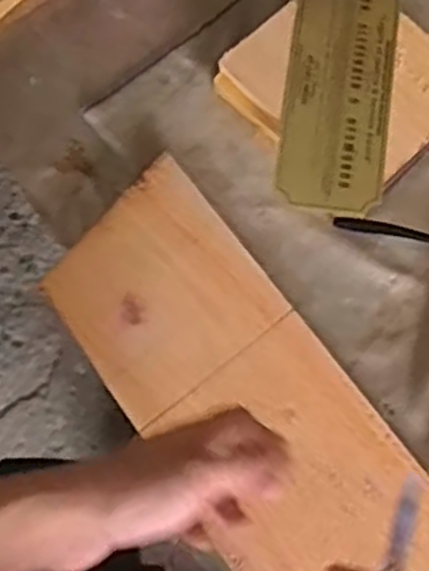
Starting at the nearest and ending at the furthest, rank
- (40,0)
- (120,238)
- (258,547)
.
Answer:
(258,547)
(120,238)
(40,0)

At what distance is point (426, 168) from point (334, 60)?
121 mm

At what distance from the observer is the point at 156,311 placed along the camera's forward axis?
0.67 metres

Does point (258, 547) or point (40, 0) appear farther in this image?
point (40, 0)

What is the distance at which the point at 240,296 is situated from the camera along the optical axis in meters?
0.65

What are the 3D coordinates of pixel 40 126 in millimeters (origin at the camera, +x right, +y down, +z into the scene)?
(-157, -144, 753)

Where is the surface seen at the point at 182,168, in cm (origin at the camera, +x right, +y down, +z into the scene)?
(-2.6, -9.7, 68.5)

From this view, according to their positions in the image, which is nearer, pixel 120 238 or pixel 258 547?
pixel 258 547

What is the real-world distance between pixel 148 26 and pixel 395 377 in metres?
0.39

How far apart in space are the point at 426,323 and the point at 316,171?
0.15 metres

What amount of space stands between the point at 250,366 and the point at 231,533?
116 mm

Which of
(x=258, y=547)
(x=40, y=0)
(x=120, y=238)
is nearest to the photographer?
(x=258, y=547)

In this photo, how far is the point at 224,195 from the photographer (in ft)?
2.31

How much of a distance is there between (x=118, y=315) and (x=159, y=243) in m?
0.07

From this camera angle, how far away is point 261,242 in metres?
0.70

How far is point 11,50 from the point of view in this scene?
76.5 cm

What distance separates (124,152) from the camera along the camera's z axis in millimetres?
712

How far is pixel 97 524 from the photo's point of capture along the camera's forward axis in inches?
16.53

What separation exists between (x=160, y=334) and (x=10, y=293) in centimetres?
89.4

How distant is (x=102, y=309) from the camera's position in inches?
26.55

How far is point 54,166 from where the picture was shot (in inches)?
28.43

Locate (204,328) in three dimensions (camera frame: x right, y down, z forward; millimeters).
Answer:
(-7, 32, 654)
